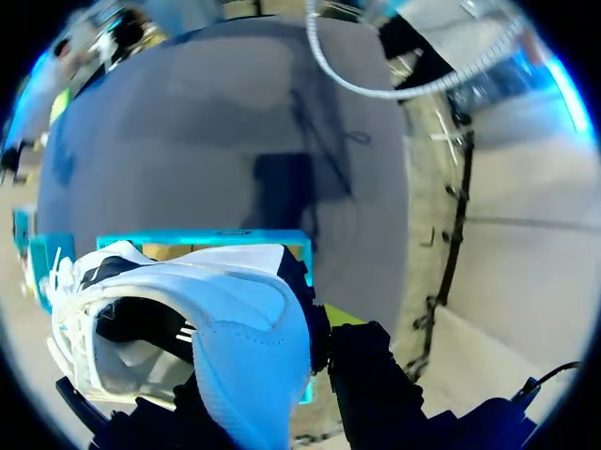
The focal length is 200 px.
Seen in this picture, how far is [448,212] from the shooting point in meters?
1.22

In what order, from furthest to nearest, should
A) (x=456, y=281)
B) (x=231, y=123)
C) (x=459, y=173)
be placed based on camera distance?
(x=459, y=173), (x=456, y=281), (x=231, y=123)

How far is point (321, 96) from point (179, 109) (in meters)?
0.33

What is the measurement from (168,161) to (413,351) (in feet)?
6.61

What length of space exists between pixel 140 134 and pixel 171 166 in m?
0.16

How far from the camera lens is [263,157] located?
0.36 m

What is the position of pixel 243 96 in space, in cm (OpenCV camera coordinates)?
(-11.9, -28.8, 34.6)

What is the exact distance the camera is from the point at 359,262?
1.259 ft

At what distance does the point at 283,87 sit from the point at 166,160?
299 millimetres

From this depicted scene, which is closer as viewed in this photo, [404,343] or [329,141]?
[329,141]

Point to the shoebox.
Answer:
(283, 240)

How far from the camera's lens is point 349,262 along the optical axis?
382mm

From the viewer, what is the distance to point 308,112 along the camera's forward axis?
0.36 meters

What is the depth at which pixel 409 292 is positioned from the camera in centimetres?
124.0

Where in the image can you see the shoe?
(207, 328)

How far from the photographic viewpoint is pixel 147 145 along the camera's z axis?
33.7cm

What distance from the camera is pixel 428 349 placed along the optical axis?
4.242 feet

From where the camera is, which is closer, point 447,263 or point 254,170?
point 254,170

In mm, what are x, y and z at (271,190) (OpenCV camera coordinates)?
(-51, -72, 364)
